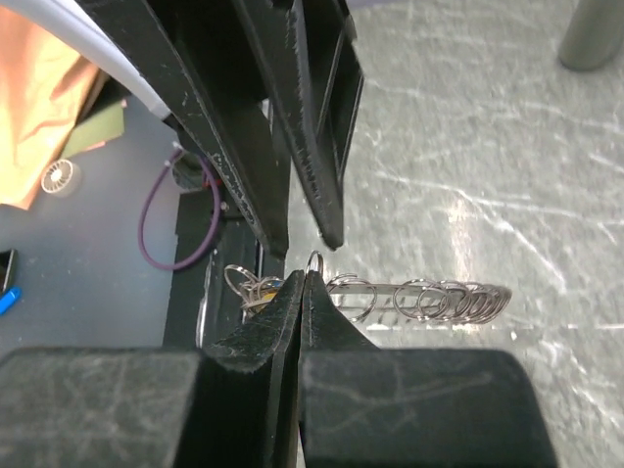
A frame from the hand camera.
Query: From this vantage point, how far off is point (397,337)?
A: 42cm
B: 81cm
Result: A: 42cm
Query: From this vantage point, how far off is point (458,117)?
A: 83cm
B: 50cm
C: 139cm
D: 30cm
Result: B: 50cm
Query: From this vantage point, how far off is point (523,74)?
A: 49cm
B: 168cm
C: 91cm
D: 27cm
Result: A: 49cm
Query: From this vantage point, how far off is point (592,353)?
A: 23cm
B: 37cm
C: 14cm
Result: B: 37cm
Query: From this vantage point, how far off is point (85,320)?
A: 105cm
B: 53cm
Result: B: 53cm
Query: From this vantage point, how far off is point (581,281)?
A: 20cm
B: 39cm
Result: B: 39cm
Query: Find the distance between point (257,101) and the camera.
A: 17cm
B: 8cm
C: 2cm
D: 4cm
Result: A: 17cm
